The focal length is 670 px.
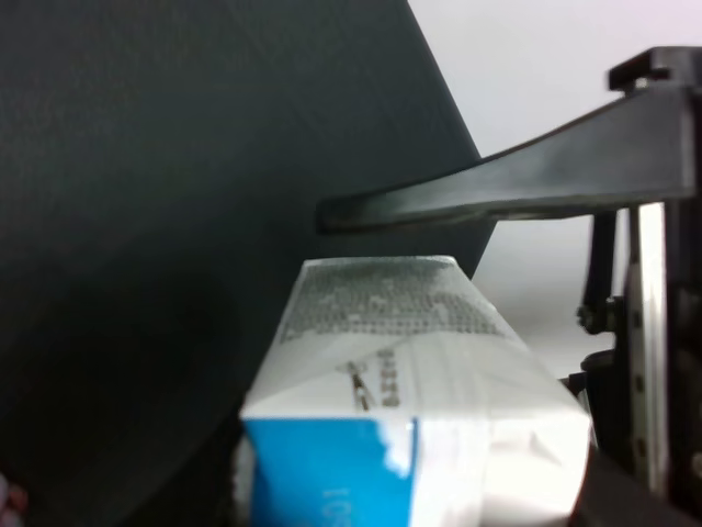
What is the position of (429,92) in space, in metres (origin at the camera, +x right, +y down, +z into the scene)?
(0.070, -0.147, 0.588)

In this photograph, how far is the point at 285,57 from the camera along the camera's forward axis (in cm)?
44.5

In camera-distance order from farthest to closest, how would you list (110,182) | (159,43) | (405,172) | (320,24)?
1. (405,172)
2. (320,24)
3. (159,43)
4. (110,182)

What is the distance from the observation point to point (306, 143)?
0.447 m

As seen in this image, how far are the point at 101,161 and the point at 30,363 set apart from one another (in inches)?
4.02

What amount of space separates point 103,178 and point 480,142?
0.407 meters

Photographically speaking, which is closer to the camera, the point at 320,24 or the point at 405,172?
the point at 320,24

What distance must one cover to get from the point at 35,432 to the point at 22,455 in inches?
0.40

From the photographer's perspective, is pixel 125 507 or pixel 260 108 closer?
pixel 125 507

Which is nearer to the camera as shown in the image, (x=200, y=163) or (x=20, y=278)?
(x=20, y=278)

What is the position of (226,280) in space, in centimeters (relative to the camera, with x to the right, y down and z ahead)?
(-6.9, 1.2, 37.5)

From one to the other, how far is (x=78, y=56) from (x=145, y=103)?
0.039 metres

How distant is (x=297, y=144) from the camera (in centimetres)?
44.0

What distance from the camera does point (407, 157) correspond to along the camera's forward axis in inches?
21.43

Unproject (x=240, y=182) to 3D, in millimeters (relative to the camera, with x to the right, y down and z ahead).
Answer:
(-65, -45, 395)

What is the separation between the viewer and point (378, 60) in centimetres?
53.2

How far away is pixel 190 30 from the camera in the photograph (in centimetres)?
38.6

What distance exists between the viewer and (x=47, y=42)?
31.8 cm

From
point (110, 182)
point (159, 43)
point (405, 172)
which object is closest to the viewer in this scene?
point (110, 182)

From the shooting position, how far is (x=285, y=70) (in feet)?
1.451

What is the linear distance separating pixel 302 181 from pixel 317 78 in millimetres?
82

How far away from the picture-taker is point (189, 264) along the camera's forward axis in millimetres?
357

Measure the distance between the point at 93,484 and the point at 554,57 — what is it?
474 millimetres
